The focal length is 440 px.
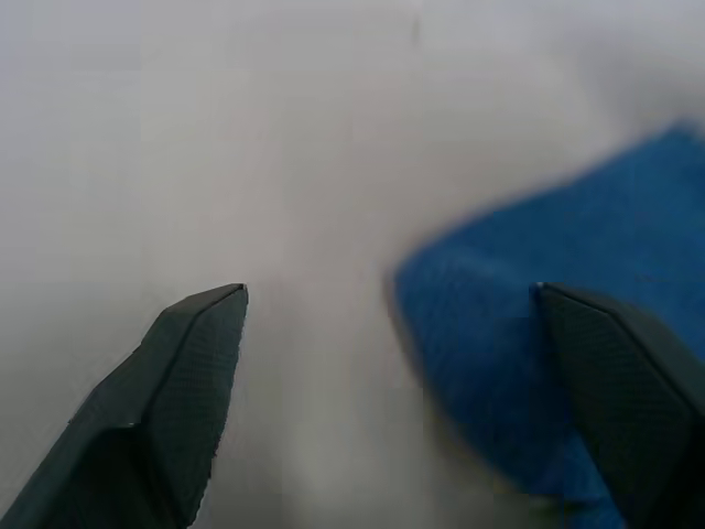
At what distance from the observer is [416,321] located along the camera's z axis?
0.322ft

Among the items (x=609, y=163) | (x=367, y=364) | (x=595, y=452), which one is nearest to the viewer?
(x=595, y=452)

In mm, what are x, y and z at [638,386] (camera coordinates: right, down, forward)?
(43, 18, 65)

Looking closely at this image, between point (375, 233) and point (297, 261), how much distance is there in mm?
23

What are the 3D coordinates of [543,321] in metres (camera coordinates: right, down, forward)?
(0.042, 0.012, 0.096)

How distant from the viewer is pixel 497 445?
0.083 meters

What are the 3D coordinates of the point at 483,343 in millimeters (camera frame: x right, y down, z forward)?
(28, 16, 93)

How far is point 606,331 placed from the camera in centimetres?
7.2

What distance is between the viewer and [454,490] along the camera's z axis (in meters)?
0.084

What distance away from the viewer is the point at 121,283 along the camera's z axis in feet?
0.345

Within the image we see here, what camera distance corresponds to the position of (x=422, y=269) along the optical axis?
0.367ft

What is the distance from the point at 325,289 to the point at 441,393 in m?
0.038

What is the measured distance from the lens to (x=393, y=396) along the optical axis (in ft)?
0.311

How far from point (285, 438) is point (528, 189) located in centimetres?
10.0

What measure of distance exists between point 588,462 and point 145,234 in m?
0.114

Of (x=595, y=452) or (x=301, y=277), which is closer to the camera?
(x=595, y=452)

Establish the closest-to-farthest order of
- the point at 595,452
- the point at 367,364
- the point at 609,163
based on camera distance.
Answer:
the point at 595,452 < the point at 367,364 < the point at 609,163

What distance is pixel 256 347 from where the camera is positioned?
3.88 inches

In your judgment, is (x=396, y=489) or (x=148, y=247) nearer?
(x=396, y=489)

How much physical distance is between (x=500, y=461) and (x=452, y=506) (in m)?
0.013

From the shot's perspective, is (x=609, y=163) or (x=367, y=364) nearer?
(x=367, y=364)

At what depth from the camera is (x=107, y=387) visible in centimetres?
6.2

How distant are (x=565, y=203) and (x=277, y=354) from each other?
0.300ft
